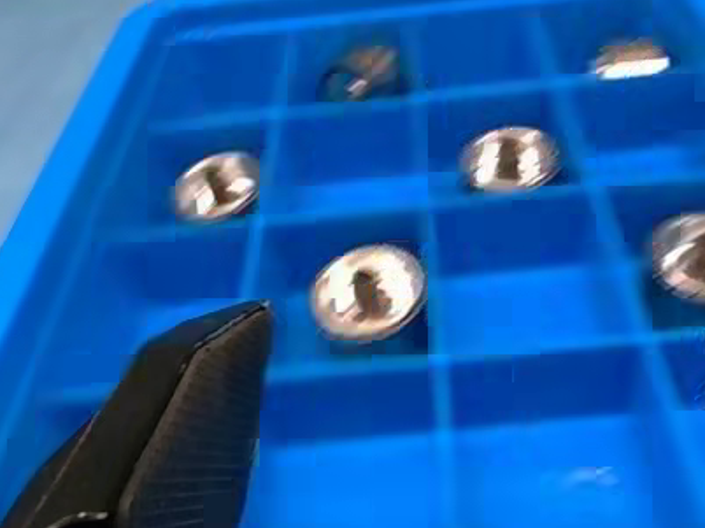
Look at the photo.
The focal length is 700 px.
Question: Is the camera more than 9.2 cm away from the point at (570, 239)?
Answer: yes

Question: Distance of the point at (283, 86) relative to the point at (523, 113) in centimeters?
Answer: 9.7 cm

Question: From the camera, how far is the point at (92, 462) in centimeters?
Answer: 6.8 cm

